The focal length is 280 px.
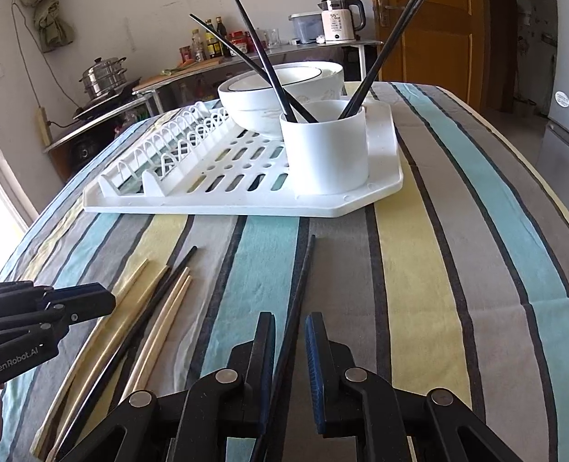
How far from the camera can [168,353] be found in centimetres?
15.0

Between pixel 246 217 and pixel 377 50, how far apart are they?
1425 mm

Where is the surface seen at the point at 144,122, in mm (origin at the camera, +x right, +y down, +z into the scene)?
(-345, -274, 597)

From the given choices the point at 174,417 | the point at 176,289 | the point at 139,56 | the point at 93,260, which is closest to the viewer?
the point at 174,417

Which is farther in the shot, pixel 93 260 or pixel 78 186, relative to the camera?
pixel 78 186

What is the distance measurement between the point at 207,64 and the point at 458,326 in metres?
1.338

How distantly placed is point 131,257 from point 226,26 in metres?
1.637

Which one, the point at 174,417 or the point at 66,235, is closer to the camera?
the point at 174,417

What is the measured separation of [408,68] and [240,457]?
5.518 ft

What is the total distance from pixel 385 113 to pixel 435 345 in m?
0.301

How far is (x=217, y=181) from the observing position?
282 millimetres

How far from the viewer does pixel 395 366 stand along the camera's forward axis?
0.125 meters

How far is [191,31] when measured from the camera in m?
1.278

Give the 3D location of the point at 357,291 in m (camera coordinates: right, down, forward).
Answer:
(0.044, 0.037, 0.164)

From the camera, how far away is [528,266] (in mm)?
148

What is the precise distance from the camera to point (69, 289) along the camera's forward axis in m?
0.161

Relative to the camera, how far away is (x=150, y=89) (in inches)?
43.01

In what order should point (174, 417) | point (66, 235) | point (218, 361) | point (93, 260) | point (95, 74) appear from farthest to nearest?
point (95, 74)
point (66, 235)
point (93, 260)
point (218, 361)
point (174, 417)

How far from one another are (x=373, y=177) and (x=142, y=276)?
20.6cm

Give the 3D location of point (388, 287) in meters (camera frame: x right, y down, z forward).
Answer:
(0.064, 0.034, 0.162)

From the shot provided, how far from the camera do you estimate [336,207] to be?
19.5 cm

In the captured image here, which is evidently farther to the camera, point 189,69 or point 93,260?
point 189,69

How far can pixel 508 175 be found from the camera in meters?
0.227
